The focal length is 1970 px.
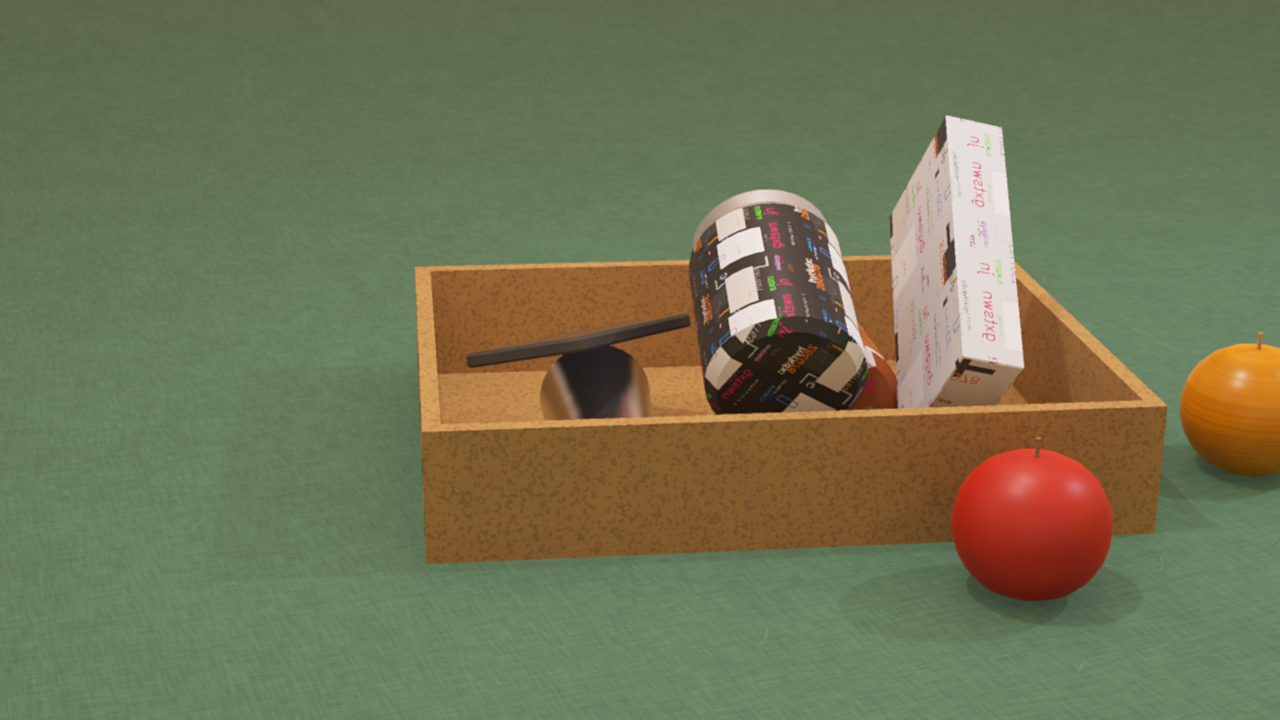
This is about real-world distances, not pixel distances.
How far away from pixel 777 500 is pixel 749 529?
0.022m

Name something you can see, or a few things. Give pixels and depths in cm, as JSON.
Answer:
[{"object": "jar", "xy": [774, 309], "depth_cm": 104.5}]

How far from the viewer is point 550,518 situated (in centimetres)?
103.9

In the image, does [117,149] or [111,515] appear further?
[117,149]

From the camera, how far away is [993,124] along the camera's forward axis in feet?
6.810

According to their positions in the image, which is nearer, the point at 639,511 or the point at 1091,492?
the point at 1091,492

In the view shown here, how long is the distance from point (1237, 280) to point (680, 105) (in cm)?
77.3

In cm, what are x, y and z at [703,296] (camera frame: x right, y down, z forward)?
(3.5, -3.5, 109.4)

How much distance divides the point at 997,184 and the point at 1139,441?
17.5cm

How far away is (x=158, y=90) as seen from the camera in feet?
7.228

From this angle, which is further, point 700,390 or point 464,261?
point 464,261

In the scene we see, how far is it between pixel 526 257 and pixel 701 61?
0.876m

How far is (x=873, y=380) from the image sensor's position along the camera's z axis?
1.148 m

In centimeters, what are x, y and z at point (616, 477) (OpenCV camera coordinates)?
(-1.2, 6.2, 103.6)

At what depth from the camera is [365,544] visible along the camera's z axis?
3.483 feet

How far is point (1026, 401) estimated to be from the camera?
1.273 m

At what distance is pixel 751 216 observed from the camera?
3.638 ft

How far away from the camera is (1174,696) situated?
2.990ft
